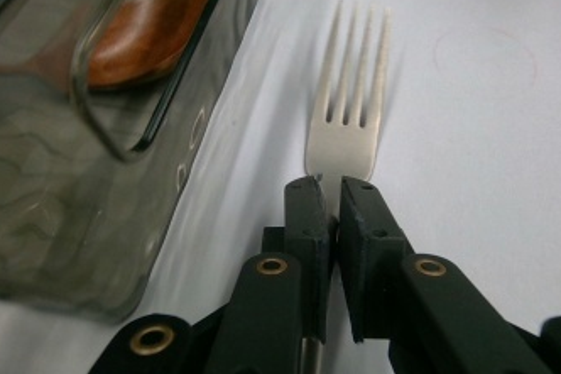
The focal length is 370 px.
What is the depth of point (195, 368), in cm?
5.3
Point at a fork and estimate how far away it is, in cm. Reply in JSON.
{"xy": [342, 148], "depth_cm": 11.3}
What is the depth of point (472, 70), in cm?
14.1
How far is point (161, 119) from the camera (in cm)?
9.8
